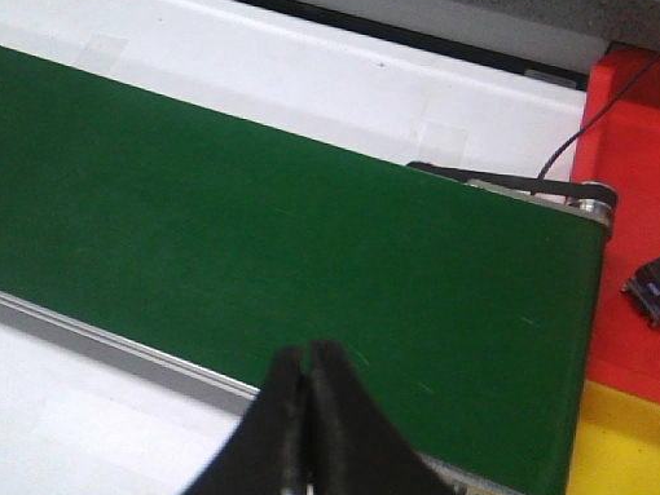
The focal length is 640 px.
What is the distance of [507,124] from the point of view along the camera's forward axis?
1.531ft

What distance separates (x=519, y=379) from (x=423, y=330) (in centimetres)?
4.8

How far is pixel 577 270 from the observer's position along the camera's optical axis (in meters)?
0.33

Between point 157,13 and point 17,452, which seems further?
point 157,13

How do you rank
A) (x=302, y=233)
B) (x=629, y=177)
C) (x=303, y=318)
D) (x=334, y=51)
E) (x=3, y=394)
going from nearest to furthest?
(x=303, y=318)
(x=302, y=233)
(x=3, y=394)
(x=629, y=177)
(x=334, y=51)

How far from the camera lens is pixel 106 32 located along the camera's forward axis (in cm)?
50.5

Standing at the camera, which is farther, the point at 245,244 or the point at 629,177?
the point at 629,177

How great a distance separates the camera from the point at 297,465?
80 mm

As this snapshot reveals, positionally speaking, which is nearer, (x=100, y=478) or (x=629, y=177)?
(x=100, y=478)

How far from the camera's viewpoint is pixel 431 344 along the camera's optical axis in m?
0.31

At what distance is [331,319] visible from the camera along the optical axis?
0.32 m

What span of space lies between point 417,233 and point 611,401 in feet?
0.44

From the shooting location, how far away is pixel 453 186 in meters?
0.35

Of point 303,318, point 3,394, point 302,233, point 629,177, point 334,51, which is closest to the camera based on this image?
point 303,318

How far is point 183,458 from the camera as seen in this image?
1.148ft

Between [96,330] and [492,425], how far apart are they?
7.58 inches

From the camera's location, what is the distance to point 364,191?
353 mm

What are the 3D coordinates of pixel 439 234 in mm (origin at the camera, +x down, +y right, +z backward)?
(-7, 58, -341)

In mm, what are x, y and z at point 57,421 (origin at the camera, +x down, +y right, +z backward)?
(98, -152, -357)

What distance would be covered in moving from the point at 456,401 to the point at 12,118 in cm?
29.7

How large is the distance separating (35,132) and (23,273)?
0.307ft

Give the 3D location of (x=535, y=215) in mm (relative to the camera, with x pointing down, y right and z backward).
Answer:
(-18, 110, -347)

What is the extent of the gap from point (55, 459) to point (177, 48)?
31.3 centimetres
